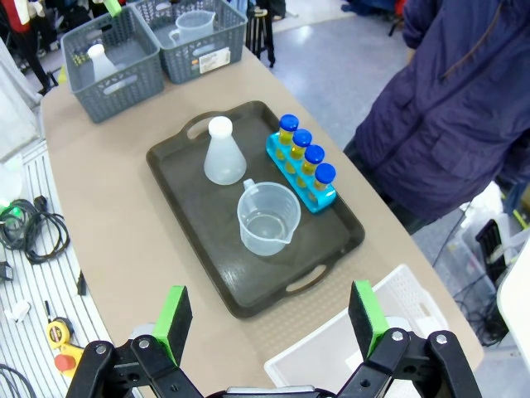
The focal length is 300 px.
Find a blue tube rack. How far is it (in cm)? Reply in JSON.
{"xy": [325, 196], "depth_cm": 53.0}
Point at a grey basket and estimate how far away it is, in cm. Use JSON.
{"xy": [126, 36], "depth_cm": 74.6}
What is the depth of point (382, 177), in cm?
72.0
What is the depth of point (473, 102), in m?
0.445
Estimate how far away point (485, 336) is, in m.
1.267
